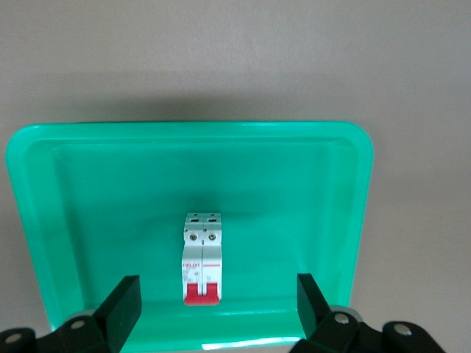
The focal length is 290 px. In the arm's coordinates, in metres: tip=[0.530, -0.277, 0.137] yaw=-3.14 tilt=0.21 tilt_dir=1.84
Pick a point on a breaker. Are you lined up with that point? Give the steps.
Breaker: at (203, 258)
Spot straight below the gripper: (218, 192)
Offset right in the image ≈ -0.014 m
Offset up in the image ≈ -0.039 m
Image right, in the arm's axes = (cos(yaw), sin(yaw)) = (cos(-3.14), sin(-3.14)) = (-1.000, -0.002)
Image up, in the arm's axes = (-sin(yaw), cos(yaw)) = (0.002, -1.000)
Move = offset right × image right + offset up × image up = -0.014 × (-1.000, -0.002) + (-0.039) × (0.002, -1.000) = (0.014, 0.039) m
Target = tip + move = (0.530, -0.277) + (0.014, 0.039) = (0.544, -0.238) m
Length of the move = √(0.014² + 0.039²) = 0.041 m
Lined up (within 0.02 m)? 0.041 ≥ 0.02, so no
